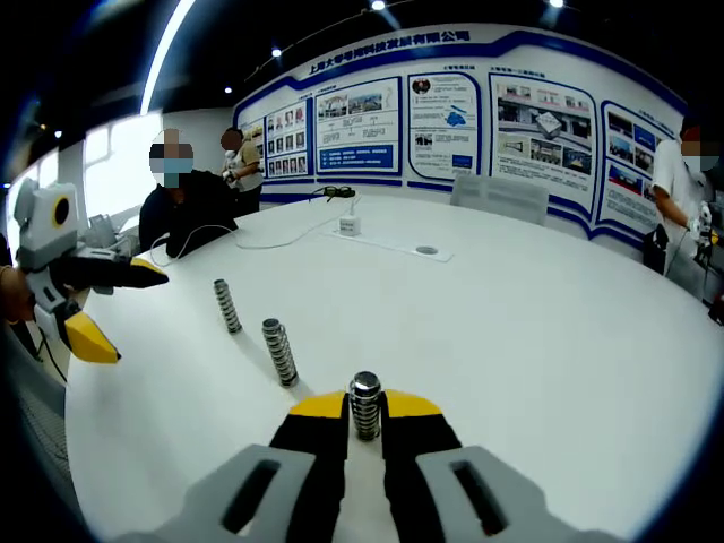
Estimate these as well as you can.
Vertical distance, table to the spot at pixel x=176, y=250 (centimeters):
1.5
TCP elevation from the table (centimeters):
3.5
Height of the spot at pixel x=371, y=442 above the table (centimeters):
0.0
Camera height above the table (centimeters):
14.8
